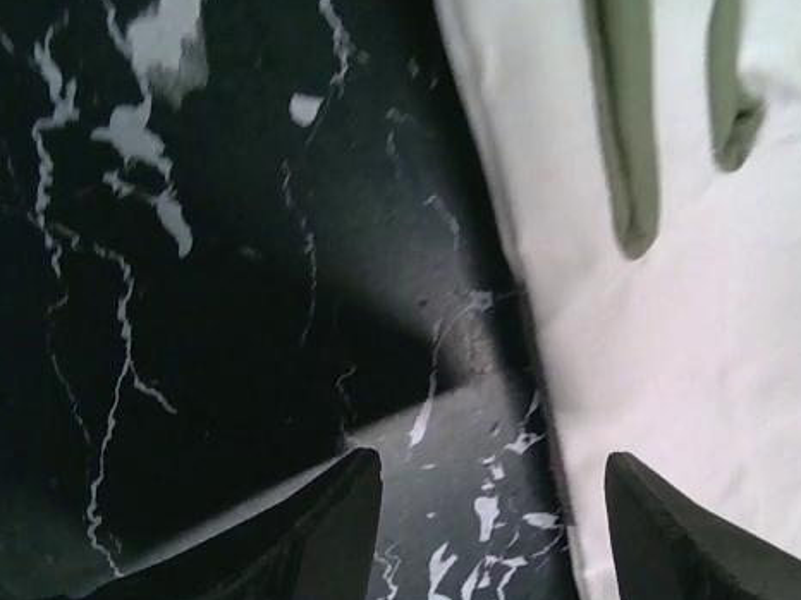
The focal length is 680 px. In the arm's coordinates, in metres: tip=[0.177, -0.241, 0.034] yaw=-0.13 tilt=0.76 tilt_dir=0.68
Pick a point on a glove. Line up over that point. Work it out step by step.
Glove: pixel (702, 133)
Spot straight below the gripper: (440, 427)
Gap right in the image: about 0.063 m
Gap up in the image: about 0.070 m
Image right, in the arm's axes = (cos(yaw), sin(yaw)) = (cos(-0.13), sin(-0.13)) = (0.992, -0.130)
Image up, in the arm's axes = (-sin(yaw), cos(yaw)) = (0.130, 0.992)
Move = gap right * image right + gap up * image up = 0.063 * (0.992, -0.130) + 0.070 * (0.130, 0.992) = (0.072, 0.061) m
Target = tip + move = (0.177, -0.241) + (0.072, 0.061) = (0.249, -0.180) m
Distance to move = sqrt(0.072^2 + 0.061^2) = 0.094 m
Already lined up (within 0.02 m)? 0.094 >= 0.02, so no
